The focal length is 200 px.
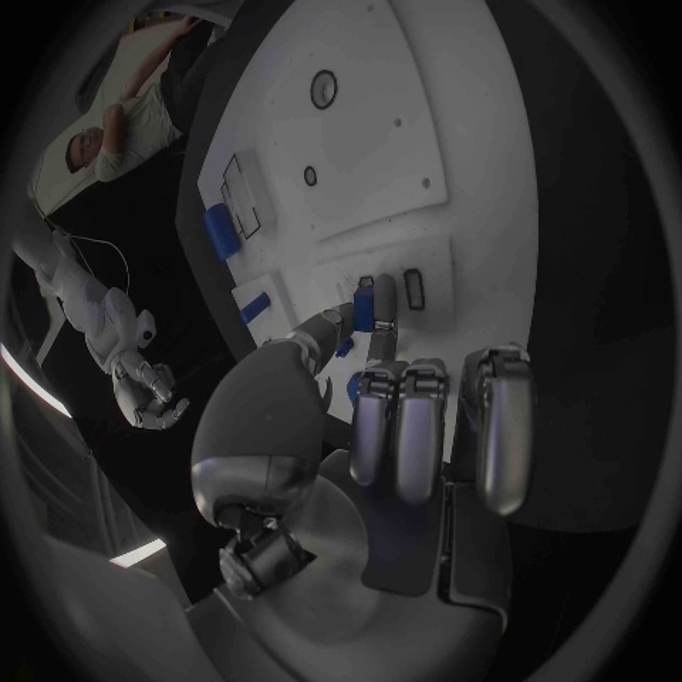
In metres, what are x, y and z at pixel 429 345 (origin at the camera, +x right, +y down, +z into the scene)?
(0.068, 0.002, 0.147)

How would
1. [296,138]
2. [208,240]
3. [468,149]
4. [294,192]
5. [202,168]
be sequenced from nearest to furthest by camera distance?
[468,149] < [296,138] < [294,192] < [202,168] < [208,240]

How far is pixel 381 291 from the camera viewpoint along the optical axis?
0.389 feet

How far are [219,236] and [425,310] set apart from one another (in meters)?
0.253

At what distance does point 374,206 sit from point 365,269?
38 mm

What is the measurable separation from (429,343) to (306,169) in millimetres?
142

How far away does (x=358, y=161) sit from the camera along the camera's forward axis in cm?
9.9

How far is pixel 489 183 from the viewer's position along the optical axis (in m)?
0.072

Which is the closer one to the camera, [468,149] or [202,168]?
[468,149]

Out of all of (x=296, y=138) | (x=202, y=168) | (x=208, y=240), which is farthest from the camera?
(x=208, y=240)

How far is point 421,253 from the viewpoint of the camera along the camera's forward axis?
0.108m

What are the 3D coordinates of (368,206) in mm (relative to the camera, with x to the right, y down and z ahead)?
(15, -69, 112)

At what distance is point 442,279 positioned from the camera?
10.7cm

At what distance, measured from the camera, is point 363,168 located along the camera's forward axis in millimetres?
100

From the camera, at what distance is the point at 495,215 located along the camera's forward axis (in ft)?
0.254

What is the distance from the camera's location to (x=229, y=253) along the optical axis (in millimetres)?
227

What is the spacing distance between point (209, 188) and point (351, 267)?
0.858 ft

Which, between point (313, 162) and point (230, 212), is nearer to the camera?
point (313, 162)

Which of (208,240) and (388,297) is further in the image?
(208,240)

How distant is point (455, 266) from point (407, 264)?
0.031 metres

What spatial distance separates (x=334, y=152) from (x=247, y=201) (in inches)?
4.23

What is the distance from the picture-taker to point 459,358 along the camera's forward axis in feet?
0.442

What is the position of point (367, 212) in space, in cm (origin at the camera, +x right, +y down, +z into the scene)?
(1.4, -6.7, 11.4)
